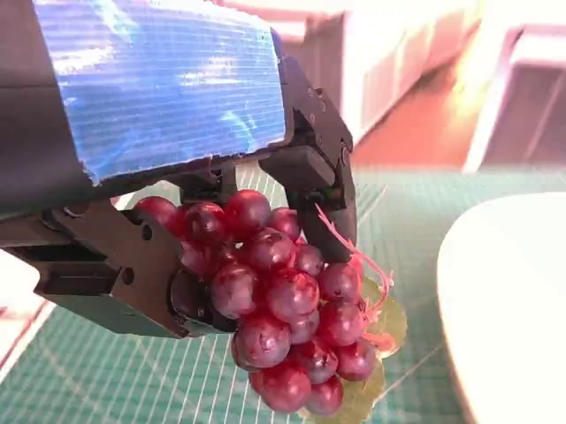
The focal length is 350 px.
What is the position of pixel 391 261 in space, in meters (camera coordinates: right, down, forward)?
(0.096, 0.042, 0.304)

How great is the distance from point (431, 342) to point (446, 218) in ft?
0.479

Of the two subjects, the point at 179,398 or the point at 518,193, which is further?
the point at 518,193

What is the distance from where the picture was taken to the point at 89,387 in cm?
23.1

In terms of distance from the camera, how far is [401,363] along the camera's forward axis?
0.231 m

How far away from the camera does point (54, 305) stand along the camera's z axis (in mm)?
289

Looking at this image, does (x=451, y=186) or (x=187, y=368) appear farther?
(x=451, y=186)

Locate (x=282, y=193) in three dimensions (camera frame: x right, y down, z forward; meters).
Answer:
(0.001, -0.024, 0.397)

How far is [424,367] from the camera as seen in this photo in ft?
0.747

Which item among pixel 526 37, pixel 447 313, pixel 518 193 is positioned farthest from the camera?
pixel 526 37

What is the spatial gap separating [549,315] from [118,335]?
0.317 metres

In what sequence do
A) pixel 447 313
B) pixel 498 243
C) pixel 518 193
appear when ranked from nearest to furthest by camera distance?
pixel 447 313 < pixel 498 243 < pixel 518 193

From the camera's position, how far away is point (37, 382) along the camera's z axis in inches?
9.36

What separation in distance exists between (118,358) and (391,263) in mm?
228

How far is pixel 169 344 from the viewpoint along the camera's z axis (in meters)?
0.252

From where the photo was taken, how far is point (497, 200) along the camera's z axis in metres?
0.363

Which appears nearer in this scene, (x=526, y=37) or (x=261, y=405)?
(x=261, y=405)

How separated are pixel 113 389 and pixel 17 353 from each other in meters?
0.090

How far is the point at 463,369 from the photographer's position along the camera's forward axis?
0.171 meters

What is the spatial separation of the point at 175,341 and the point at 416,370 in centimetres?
16.9

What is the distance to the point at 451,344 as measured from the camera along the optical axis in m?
0.180

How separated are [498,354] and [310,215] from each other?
0.182m

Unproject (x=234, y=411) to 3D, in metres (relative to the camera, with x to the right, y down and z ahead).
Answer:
(-0.029, 0.121, 0.211)
